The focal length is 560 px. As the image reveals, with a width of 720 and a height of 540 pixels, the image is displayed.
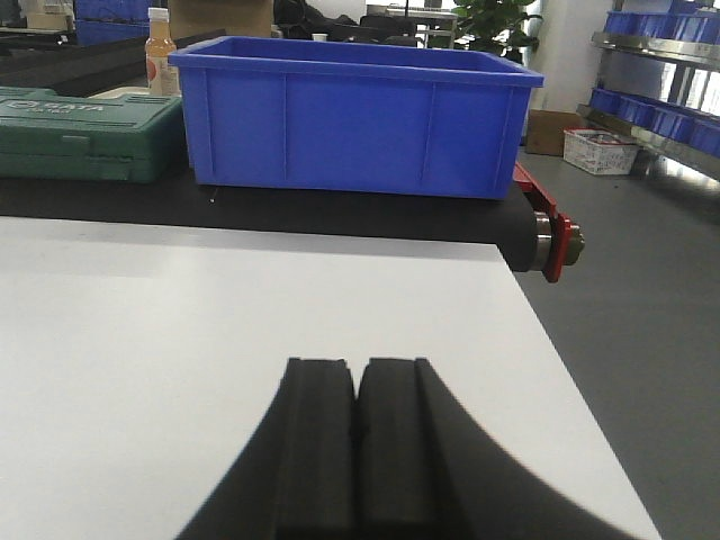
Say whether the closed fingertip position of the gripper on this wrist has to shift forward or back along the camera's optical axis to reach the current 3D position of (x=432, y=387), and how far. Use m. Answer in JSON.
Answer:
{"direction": "back", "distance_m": 0.018}

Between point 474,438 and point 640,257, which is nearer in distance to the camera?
point 474,438

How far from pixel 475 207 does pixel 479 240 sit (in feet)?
0.182

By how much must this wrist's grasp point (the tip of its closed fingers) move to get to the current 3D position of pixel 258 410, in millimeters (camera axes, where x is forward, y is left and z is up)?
(307, 78, -91)

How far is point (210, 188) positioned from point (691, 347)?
71.20 inches

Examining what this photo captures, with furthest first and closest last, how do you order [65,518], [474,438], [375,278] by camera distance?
[375,278], [65,518], [474,438]

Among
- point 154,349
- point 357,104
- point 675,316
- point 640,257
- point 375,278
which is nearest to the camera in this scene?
point 154,349

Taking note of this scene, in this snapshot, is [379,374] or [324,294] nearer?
[379,374]

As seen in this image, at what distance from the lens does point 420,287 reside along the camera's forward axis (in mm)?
630

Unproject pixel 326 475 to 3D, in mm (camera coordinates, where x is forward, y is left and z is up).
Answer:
(77, 5, -31)

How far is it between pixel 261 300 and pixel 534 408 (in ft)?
0.938

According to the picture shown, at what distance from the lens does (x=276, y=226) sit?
75.1 cm

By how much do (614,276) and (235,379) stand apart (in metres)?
2.294

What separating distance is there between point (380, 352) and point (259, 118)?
1.256 ft

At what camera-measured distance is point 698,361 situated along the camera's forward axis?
183.8 cm

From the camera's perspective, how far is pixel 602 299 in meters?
2.199

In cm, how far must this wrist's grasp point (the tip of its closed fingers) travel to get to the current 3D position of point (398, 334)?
42.2

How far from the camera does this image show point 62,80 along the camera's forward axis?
122.0cm

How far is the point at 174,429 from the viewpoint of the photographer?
40.4 centimetres

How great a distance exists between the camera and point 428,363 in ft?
0.374

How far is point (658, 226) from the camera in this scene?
3.033 meters

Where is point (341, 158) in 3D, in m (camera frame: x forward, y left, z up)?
(0.761, 0.026, 0.129)

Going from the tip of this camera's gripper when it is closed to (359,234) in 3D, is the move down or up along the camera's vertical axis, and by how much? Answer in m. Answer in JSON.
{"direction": "up", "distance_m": 0.054}

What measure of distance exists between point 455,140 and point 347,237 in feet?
0.644

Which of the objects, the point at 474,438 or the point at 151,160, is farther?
the point at 151,160

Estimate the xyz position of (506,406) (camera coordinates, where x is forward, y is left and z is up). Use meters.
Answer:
(0.448, -0.117, -0.124)

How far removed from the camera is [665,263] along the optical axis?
8.430 feet
